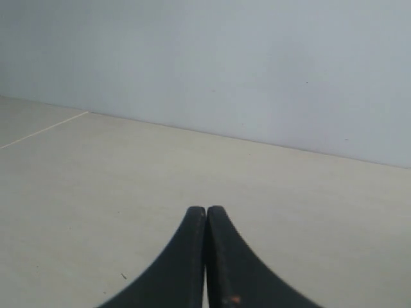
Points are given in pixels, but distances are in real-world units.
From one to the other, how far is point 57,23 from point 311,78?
78.7 cm

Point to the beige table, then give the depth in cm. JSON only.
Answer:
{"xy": [96, 192], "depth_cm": 65.9}

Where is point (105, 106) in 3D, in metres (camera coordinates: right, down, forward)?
(-0.330, -0.118, 1.063)

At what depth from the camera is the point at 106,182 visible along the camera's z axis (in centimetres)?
69.5

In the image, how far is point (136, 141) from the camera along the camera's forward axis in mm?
875

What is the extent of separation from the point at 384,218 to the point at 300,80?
324mm

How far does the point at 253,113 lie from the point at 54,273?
1.778 ft

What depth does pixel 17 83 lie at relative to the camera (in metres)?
1.265

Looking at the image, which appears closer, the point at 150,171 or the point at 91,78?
the point at 150,171

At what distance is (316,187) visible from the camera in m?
0.628

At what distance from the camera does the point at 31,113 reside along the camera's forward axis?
3.684ft

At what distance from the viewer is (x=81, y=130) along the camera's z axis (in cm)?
96.2

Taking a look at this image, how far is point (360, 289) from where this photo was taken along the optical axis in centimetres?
41.7

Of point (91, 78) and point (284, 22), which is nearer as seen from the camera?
point (284, 22)

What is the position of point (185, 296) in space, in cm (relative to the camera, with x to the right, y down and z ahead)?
(-0.4, 3.1, 6.4)

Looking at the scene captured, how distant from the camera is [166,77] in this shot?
0.881 metres

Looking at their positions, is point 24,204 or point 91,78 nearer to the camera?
point 24,204

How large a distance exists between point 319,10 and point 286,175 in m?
0.336
